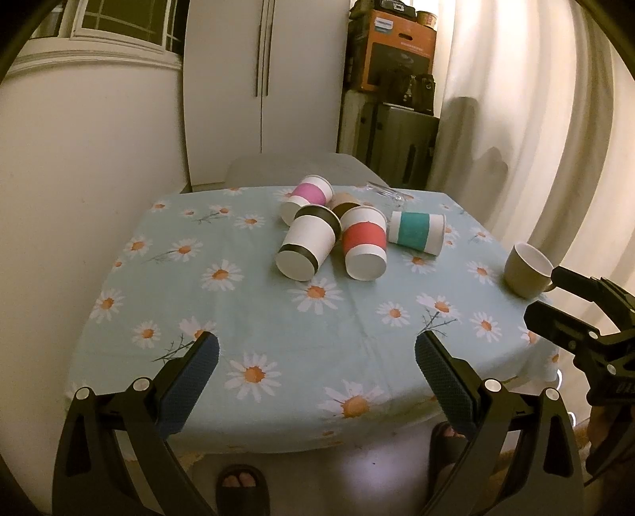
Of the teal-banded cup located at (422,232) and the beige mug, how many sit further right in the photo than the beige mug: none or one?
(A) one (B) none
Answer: B
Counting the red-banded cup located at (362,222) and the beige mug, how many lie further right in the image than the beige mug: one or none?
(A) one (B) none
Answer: B
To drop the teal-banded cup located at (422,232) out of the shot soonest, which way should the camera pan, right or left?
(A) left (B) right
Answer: A
